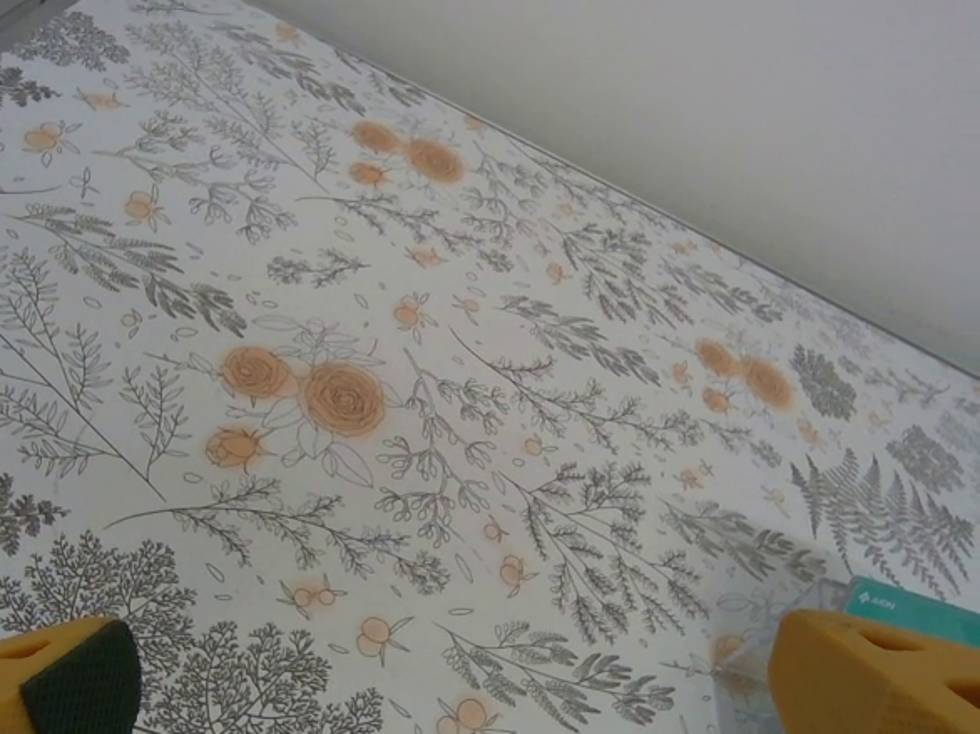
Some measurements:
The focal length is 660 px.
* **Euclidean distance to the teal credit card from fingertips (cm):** 25
